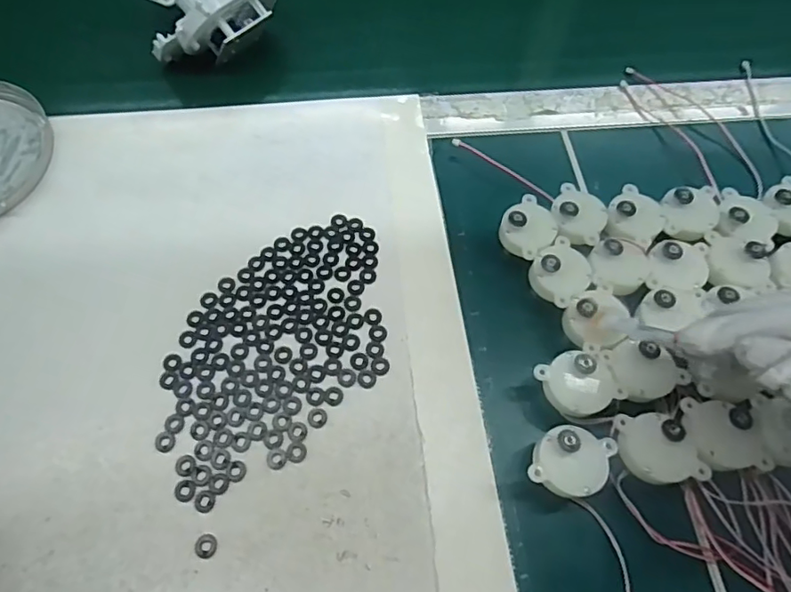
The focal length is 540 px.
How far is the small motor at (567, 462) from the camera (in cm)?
26.9
